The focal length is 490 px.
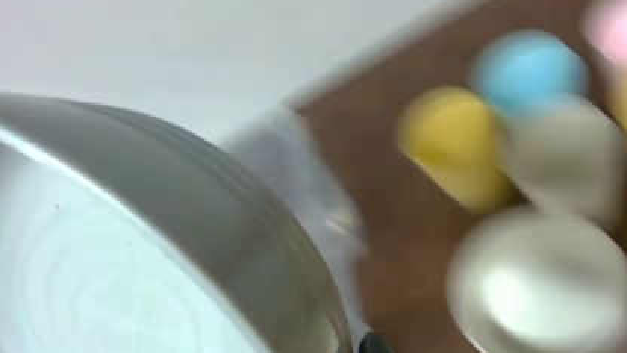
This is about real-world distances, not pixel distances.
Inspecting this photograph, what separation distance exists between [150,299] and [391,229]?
15.16 inches

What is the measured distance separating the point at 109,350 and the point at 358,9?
1.753ft

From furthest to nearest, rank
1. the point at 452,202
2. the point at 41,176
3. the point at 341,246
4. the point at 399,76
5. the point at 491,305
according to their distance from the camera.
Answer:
the point at 399,76 > the point at 341,246 > the point at 452,202 > the point at 491,305 > the point at 41,176

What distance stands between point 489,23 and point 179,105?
0.387 m

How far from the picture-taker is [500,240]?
0.405 metres

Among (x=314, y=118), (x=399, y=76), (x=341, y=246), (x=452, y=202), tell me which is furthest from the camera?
(x=314, y=118)

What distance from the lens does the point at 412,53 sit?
1.967 feet

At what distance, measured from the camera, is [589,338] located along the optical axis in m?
0.331

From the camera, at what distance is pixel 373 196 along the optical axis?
515 mm

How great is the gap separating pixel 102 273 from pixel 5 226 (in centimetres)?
2.4

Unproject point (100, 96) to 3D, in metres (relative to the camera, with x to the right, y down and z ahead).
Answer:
(-0.256, -0.097, 0.615)

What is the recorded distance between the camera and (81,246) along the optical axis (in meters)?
0.112

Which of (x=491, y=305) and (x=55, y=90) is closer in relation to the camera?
(x=491, y=305)

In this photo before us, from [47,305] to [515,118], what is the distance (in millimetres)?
347

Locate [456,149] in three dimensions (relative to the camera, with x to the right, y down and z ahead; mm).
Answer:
(117, -22, 393)

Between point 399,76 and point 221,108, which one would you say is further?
point 221,108

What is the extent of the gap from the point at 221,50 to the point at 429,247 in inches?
12.84

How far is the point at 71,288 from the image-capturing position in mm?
115

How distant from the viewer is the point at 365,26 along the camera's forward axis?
1.973 ft

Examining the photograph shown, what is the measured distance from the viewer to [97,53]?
571mm

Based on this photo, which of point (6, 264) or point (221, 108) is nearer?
point (6, 264)

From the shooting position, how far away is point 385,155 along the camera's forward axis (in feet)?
1.759

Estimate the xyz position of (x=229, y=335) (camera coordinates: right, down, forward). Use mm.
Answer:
(-18, 35, 108)
